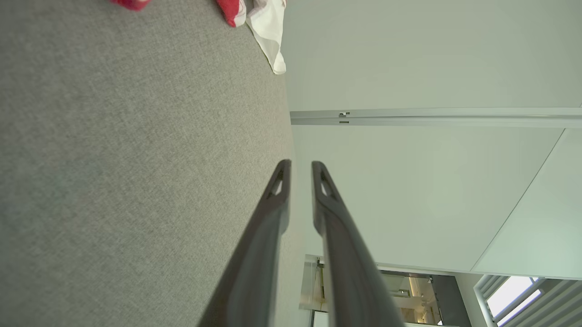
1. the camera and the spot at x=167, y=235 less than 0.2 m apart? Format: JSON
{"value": true}
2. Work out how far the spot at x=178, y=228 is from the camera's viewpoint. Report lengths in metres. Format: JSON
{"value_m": 0.140}
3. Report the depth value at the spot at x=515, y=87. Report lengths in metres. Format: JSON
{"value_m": 0.611}
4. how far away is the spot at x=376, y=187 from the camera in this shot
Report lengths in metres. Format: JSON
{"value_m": 0.955}
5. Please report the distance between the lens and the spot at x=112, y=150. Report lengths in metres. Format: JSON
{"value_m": 0.098}
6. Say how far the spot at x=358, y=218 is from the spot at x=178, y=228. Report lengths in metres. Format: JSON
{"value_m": 1.073}
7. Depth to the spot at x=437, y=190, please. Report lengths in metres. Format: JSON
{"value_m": 0.898}
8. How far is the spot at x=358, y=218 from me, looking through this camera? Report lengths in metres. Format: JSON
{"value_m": 1.098}
